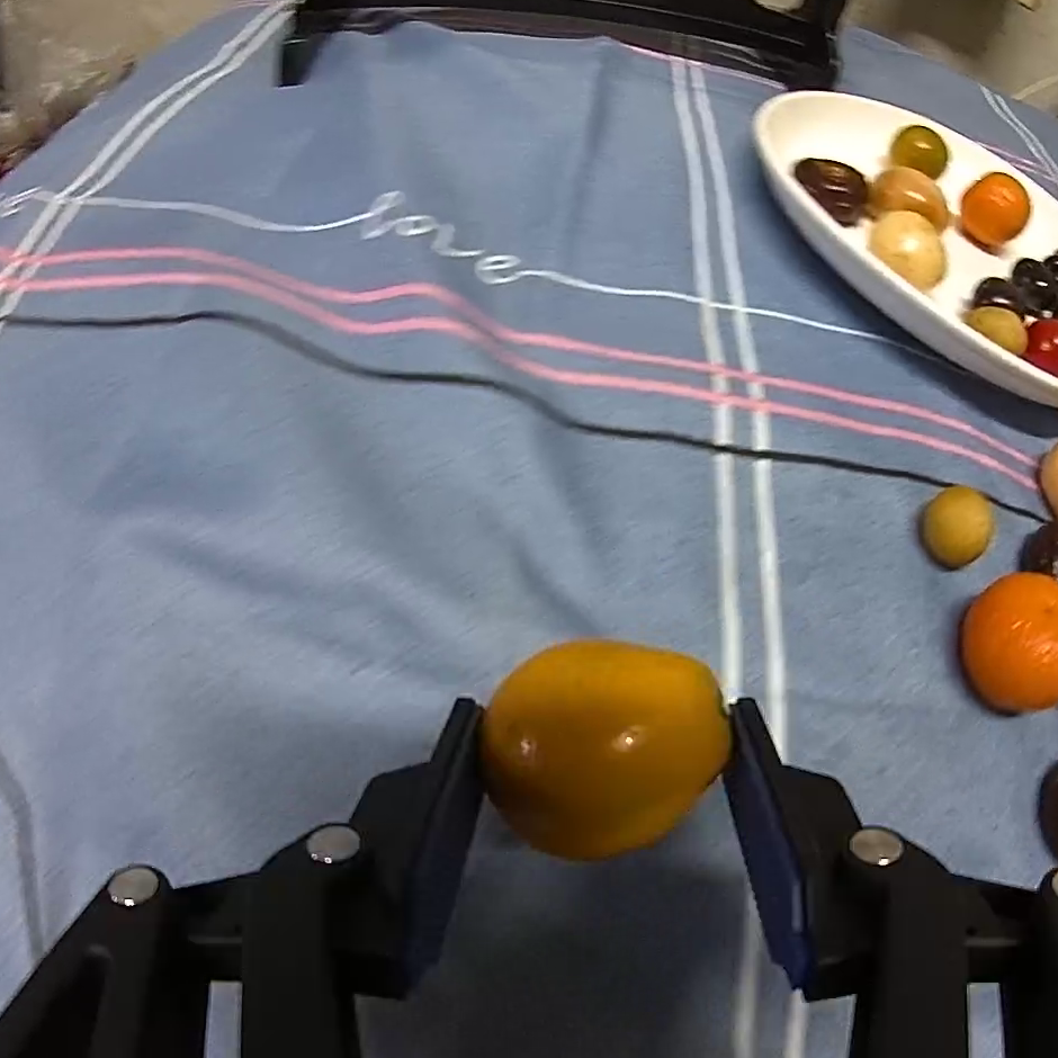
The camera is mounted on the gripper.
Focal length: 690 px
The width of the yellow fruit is 4.1 centimeters.
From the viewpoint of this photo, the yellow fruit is 10.2 centimeters away.
